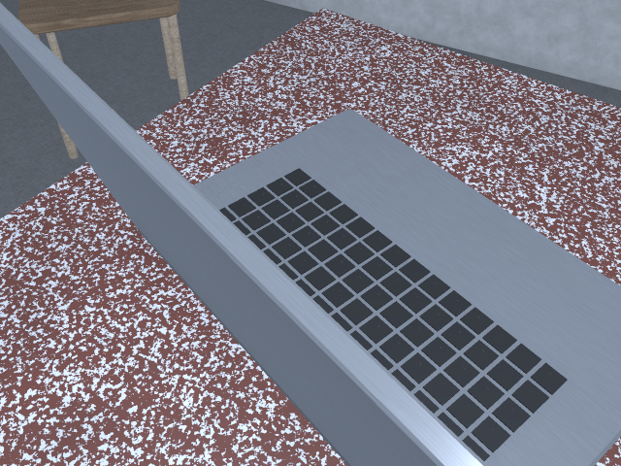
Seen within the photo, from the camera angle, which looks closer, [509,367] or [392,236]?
[509,367]

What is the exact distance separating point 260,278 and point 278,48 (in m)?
0.555

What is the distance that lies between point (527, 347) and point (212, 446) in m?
0.208

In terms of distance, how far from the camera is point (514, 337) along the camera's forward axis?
0.403 meters

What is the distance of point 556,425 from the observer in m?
0.360

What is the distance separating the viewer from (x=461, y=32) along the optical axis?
7.999 feet

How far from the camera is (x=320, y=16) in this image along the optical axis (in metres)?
0.736

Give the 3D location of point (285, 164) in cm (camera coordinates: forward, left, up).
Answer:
(52.4, 2.1, 5.8)

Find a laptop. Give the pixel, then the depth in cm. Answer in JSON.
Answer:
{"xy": [383, 276], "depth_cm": 43.9}

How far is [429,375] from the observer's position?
1.253 feet

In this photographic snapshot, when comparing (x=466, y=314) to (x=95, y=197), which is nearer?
(x=466, y=314)

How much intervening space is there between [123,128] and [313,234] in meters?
0.258

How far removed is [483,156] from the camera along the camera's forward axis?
55.3cm

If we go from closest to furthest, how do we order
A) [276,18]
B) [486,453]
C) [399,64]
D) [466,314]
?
[486,453] → [466,314] → [399,64] → [276,18]

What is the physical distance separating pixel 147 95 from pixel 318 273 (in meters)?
1.965

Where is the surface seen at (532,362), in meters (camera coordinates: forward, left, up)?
(0.389, -0.140, -0.082)

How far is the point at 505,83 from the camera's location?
0.639m

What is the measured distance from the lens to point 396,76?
64.6 centimetres
